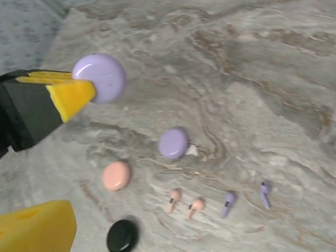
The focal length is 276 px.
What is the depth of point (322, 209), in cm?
32.0
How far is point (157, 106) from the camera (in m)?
0.500
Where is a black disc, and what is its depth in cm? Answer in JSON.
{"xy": [122, 236], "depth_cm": 39.1}
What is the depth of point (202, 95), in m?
0.470
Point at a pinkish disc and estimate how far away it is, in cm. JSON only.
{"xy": [116, 175], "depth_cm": 44.3}
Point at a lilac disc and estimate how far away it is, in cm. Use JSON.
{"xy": [173, 143], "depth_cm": 42.6}
